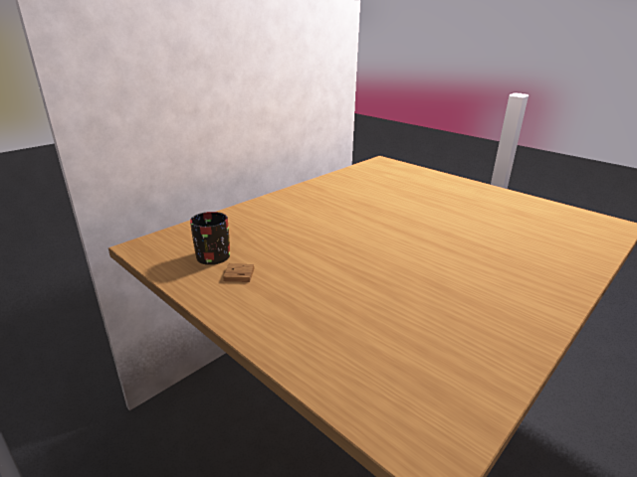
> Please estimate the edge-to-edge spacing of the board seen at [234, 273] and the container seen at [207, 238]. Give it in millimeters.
32
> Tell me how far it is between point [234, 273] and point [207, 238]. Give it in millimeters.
109
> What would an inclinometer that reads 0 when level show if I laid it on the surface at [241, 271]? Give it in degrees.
1
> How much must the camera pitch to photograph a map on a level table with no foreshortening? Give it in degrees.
62
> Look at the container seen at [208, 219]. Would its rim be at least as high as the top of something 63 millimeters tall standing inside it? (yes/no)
yes
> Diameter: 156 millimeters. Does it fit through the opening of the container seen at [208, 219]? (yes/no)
no
